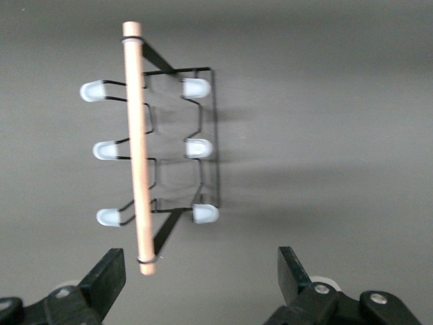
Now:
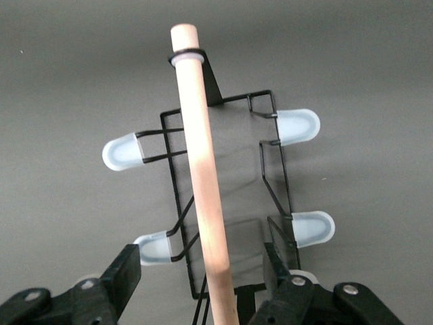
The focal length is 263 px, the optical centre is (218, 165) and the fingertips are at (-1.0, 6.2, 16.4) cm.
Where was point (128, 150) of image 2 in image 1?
[98, 90]
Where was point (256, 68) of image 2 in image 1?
[202, 50]
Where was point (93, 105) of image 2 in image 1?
[79, 60]
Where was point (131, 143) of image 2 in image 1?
[100, 86]
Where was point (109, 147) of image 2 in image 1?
[85, 87]
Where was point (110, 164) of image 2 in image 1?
[85, 97]
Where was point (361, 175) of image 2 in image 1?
[269, 137]
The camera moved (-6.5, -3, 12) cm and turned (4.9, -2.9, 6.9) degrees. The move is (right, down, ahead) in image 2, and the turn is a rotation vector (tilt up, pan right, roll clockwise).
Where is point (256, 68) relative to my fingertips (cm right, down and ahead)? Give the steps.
Same point in image 1: (202, 50)
Lens distortion: small
With the camera's turn undone = (202, 50) rotated by (-4.9, 2.9, -6.9) degrees = (204, 78)
Parallax in x = 204 - 256 = -52 px
Pixels from centre = 204 - 218 = -14 px
Depth = (focal length · move right - pixels from centre · move ahead) / parallax = (263 · (-6.5) - (-14) · 12) / (-52) = (-1709.5 - (-168)) / (-52) = -1541.5 / (-52) = 29.6 cm
Right of the camera = (x - centre x) · depth / focal length = (256 - 218) · 29.6 / 263 = 4.3 cm
Down from the camera = (y - centre y) · depth / focal length = (68 - 165) · 29.6 / 263 = -10.9 cm
Offset = (right, down, depth) - fingertips = (4.3, -10.9, 29.6) - (-1.0, 6.2, 16.4) = (5.3, -17.1, 13.2) cm
Would closing now pinch that exact spot? no
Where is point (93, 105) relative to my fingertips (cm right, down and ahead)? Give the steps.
Same point in image 1: (79, 60)
Lens distortion: small
With the camera's turn undone = (79, 60) rotated by (-4.9, 2.9, -6.9) degrees = (89, 103)
Parallax in x = 89 - 93 = -4 px, too small to triangulate
Depth ≈ 31.9 cm
Right of the camera ≈ -15.3 cm
Down from the camera ≈ -7.4 cm
Offset = (right, down, depth) - fingertips = (-15.3, -7.4, 31.9) - (-1.0, 6.2, 16.4) = (-14.3, -13.6, 15.5) cm
Would closing now pinch that exact spot? no
